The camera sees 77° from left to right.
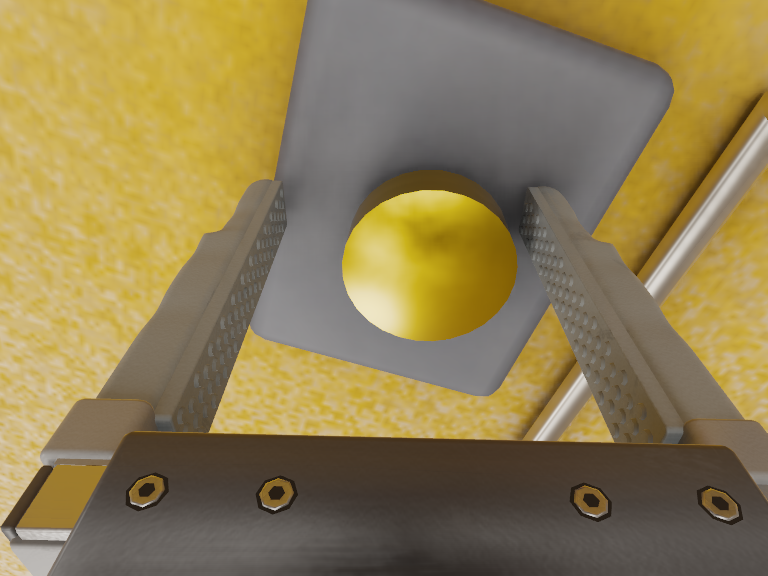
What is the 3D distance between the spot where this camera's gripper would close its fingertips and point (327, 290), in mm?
50

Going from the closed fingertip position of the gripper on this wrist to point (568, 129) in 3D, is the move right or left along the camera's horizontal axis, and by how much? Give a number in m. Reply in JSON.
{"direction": "right", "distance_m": 0.052}

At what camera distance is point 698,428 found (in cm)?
7.7

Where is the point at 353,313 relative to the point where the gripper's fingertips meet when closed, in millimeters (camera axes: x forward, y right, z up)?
(33, -19, -39)

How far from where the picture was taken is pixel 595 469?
6.0 centimetres

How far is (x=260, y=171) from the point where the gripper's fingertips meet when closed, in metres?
0.066

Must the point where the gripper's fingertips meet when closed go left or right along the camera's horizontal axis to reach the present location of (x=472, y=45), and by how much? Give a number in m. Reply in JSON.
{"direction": "right", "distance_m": 0.020}

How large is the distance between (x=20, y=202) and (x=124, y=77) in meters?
0.079

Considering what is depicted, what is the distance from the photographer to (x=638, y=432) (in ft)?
0.289

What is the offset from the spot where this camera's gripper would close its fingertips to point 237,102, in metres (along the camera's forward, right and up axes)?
(0.014, -0.061, 0.041)

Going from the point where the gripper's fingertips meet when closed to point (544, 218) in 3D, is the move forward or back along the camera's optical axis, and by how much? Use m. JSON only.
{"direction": "back", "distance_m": 0.023}

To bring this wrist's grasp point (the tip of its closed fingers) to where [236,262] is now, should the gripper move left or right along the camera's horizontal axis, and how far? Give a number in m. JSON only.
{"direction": "left", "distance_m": 0.043}

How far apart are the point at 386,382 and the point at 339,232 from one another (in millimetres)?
102

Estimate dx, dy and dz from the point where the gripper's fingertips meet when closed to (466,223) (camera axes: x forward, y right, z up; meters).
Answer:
(-0.022, 0.018, -0.009)

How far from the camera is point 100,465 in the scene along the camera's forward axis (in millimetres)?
69

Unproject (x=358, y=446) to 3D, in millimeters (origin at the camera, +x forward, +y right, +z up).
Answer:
(62, -3, -20)

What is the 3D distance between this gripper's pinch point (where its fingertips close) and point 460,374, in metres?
0.086

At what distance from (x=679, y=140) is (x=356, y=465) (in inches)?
7.08

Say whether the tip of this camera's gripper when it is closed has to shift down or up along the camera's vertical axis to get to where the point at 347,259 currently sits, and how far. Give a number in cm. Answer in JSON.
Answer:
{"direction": "down", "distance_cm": 1.9}

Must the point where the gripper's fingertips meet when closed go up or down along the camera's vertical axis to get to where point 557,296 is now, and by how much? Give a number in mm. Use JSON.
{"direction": "down", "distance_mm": 30}
